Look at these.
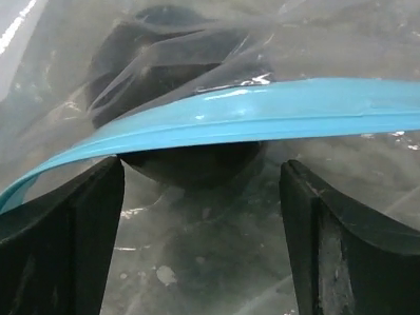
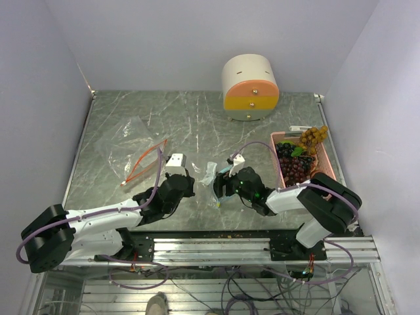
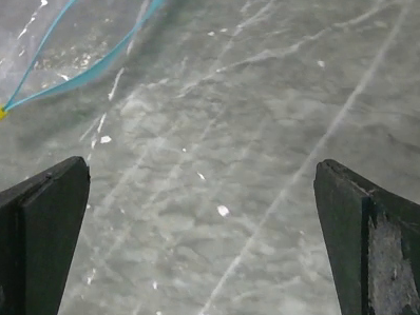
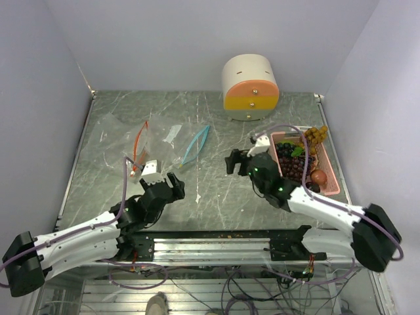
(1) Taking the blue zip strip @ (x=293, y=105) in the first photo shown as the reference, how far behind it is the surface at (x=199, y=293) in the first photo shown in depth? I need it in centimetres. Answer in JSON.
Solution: {"answer_cm": 5.9}
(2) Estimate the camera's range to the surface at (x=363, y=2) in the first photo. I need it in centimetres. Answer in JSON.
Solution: {"answer_cm": 15.4}
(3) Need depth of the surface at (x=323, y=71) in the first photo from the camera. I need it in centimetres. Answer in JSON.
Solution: {"answer_cm": 15.6}
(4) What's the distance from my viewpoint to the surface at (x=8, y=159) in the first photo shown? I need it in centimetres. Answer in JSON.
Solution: {"answer_cm": 19.2}
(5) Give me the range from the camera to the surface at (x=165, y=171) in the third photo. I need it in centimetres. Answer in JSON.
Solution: {"answer_cm": 31.2}
